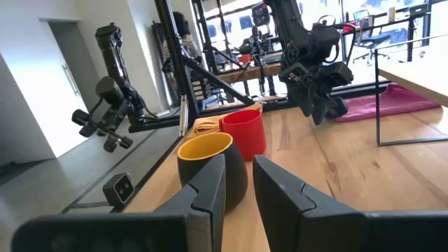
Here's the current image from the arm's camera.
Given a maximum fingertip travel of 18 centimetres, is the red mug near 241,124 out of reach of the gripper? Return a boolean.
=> True
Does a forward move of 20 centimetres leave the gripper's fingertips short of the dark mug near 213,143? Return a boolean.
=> True
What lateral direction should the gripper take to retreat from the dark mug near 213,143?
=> Right
